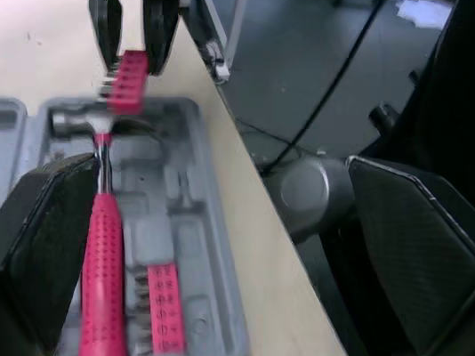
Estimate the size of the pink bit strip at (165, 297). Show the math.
Real size ≈ 4.5 cm
Endpoints: (163, 265), (169, 353)
Size in the image = √((169 - 163)² + (353 - 265)²) = 88 px
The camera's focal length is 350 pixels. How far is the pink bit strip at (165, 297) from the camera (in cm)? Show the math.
Distance = focal length × real size / size in the image = 350 × 4.5 / 88 = 17.9 cm
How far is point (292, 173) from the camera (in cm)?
44.3
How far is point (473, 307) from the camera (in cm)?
5.8
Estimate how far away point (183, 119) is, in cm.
27.8
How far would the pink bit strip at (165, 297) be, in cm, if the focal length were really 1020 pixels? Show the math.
Distance = focal length × real size / size in the image = 1020 × 4.5 / 88 = 52.2 cm
